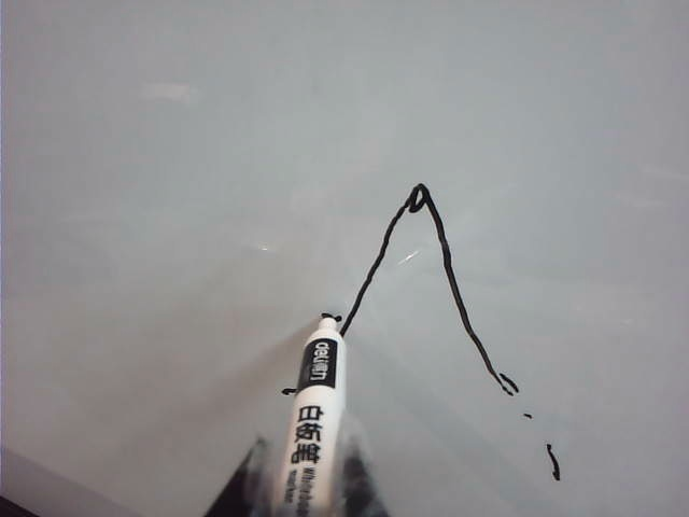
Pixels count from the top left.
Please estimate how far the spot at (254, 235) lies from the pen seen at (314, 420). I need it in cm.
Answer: Somewhere around 9.2 centimeters.
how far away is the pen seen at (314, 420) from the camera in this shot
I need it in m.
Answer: Estimated at 0.106 meters.
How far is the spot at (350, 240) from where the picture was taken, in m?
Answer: Approximately 0.171 meters.
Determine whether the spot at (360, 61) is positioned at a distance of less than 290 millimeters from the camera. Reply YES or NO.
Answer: YES.
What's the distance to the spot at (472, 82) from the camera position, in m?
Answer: Around 0.142 meters.
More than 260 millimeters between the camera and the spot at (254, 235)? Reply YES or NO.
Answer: NO.
